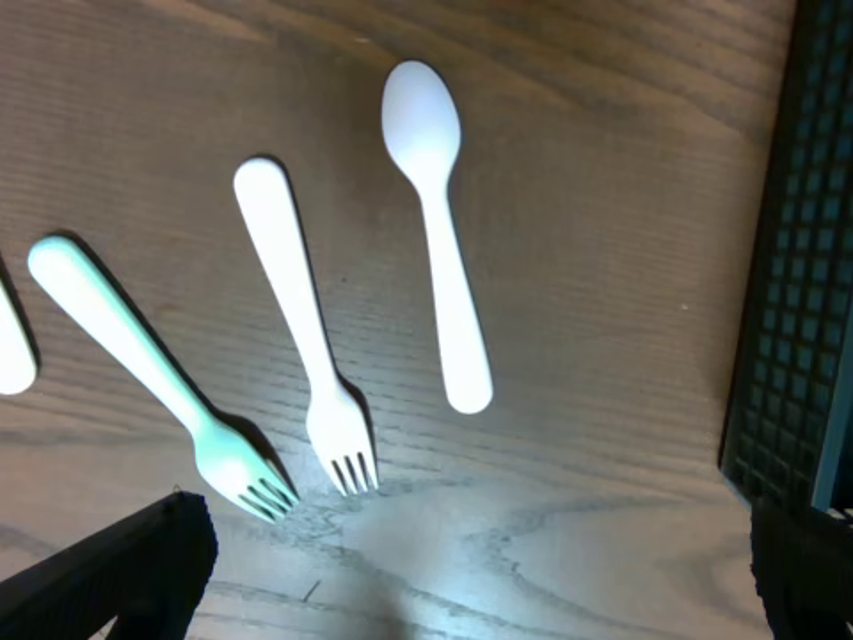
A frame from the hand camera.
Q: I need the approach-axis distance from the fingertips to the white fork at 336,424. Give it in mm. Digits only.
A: 150
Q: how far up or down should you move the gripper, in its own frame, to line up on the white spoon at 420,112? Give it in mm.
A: up 43
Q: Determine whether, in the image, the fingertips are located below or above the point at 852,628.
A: above
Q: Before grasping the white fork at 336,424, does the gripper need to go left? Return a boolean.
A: true
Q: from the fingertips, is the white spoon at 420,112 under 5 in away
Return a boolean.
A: false
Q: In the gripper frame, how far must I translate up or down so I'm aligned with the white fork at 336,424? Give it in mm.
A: down 89
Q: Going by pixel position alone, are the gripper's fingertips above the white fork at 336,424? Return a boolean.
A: false
